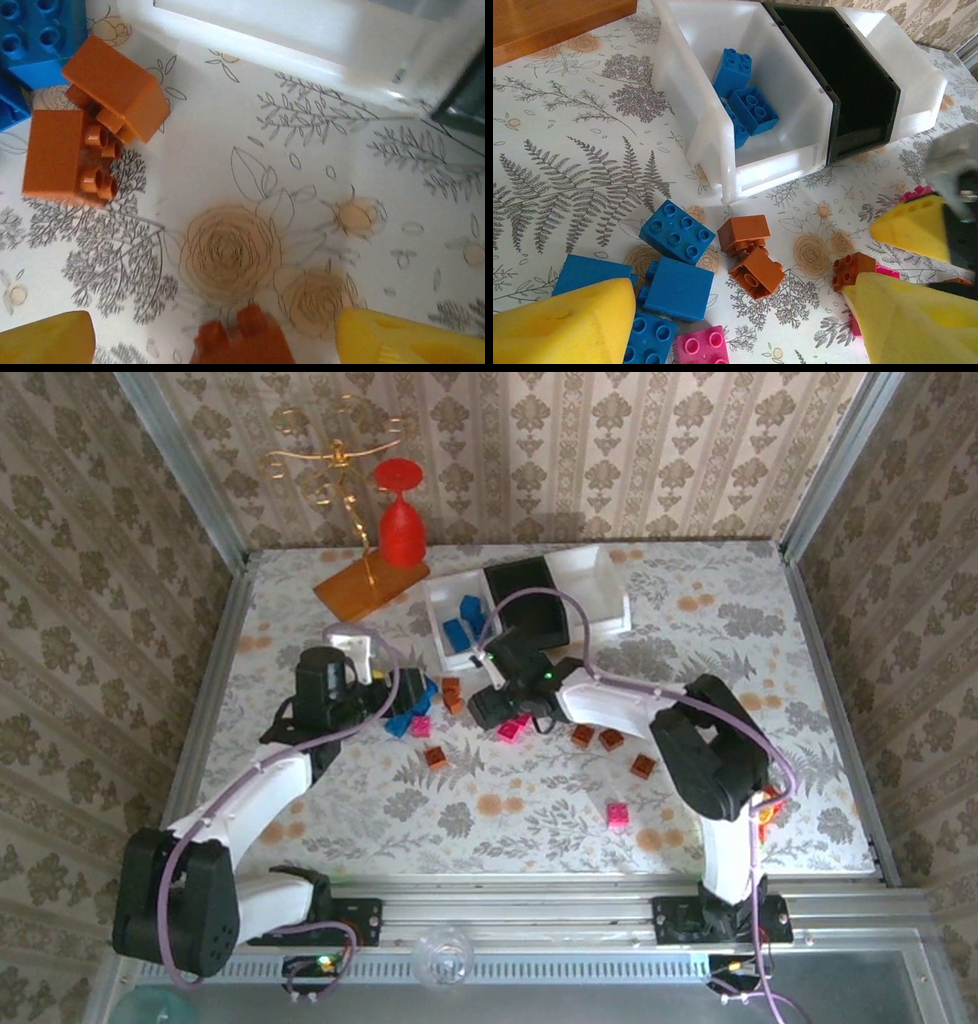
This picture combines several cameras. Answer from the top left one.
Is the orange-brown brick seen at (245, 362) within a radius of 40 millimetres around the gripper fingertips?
yes
